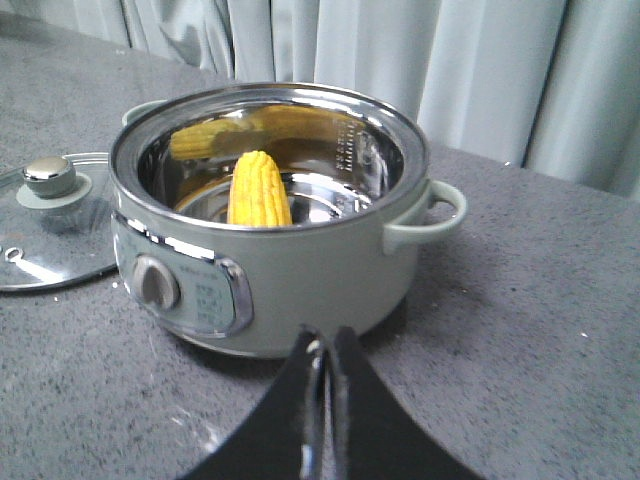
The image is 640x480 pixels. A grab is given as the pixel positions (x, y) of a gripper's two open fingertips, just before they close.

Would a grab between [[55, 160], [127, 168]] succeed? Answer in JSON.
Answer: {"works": false, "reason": "misses"}

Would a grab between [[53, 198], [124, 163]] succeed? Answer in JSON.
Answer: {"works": false, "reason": "finger_hits_object"}

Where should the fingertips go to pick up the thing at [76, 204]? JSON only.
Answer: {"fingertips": [[18, 185], [93, 197]]}

